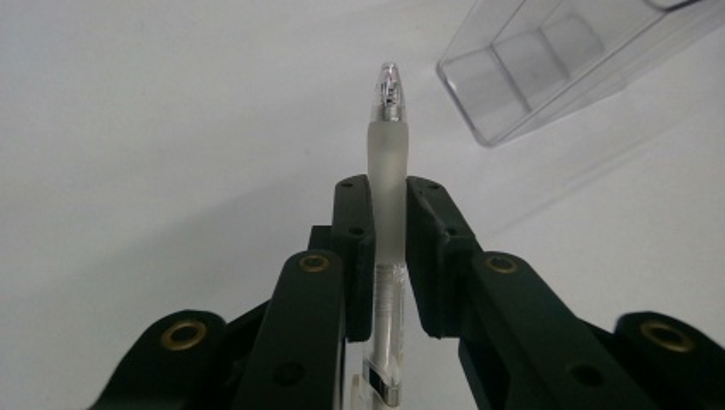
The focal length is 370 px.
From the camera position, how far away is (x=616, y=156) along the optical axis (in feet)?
0.735

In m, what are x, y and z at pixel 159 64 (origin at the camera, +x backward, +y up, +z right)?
(-0.181, 0.069, -0.099)

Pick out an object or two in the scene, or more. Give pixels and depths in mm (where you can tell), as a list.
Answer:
- clear pen [387,171]
- frosted pen [387,197]: 105 mm

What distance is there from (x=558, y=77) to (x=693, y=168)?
0.522 ft

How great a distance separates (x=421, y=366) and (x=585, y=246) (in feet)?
0.374

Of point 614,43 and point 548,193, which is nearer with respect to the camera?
point 614,43

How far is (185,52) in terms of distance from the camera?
185 millimetres

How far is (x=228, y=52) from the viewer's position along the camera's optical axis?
19.0 cm

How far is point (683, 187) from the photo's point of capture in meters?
0.229

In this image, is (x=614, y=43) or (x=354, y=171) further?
(x=354, y=171)

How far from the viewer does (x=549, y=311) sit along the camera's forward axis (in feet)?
0.202

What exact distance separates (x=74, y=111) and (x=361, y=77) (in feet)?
0.450

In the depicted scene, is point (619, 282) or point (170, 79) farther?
point (619, 282)

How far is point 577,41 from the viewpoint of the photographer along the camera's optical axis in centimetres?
13.6

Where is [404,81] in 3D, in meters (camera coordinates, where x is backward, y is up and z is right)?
(-0.207, 0.070, 0.023)

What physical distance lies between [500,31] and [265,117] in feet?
0.382

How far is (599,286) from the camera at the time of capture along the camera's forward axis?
0.650 ft

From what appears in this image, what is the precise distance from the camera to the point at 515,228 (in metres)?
0.197
